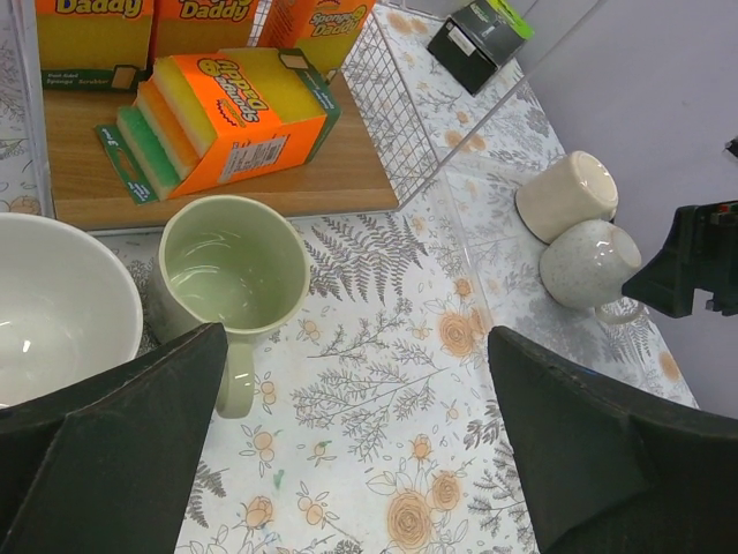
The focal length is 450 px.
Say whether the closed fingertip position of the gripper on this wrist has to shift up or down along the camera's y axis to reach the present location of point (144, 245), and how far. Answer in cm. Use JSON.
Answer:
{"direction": "up", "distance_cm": 4.4}

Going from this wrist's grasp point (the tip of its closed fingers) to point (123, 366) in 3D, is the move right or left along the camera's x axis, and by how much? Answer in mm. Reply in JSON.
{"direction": "left", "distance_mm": 53}

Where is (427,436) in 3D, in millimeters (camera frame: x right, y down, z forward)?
(56, 129, 373)

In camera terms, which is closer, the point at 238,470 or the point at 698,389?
the point at 238,470

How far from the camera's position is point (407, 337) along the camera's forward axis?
0.405 m

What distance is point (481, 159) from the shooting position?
22.91 inches

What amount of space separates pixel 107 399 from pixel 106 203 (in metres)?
0.270

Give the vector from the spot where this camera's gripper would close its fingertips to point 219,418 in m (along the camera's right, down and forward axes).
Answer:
(-0.092, 0.074, 0.152)

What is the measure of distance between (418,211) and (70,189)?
12.34 inches

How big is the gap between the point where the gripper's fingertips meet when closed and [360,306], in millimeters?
246

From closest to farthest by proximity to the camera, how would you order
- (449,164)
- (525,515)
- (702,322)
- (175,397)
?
(175,397), (525,515), (449,164), (702,322)

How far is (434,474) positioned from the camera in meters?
0.362

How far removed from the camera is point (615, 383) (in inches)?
3.74

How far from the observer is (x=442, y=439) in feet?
1.246

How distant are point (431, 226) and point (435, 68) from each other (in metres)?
0.274

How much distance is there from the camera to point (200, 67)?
30.9 centimetres

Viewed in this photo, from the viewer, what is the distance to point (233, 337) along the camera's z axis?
0.244 metres

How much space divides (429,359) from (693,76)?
540mm

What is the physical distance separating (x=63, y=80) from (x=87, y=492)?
34.5 centimetres

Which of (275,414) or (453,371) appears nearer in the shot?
(275,414)

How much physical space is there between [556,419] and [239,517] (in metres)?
0.249

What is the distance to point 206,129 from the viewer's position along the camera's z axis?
0.974 ft

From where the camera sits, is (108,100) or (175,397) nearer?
(175,397)

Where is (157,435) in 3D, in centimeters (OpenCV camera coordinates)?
(-4.6, 3.5, 10.1)

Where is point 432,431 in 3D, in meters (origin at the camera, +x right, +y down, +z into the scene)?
(0.061, 0.125, 0.379)

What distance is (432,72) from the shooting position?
61.3 centimetres

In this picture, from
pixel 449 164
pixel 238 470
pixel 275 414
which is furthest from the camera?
pixel 449 164
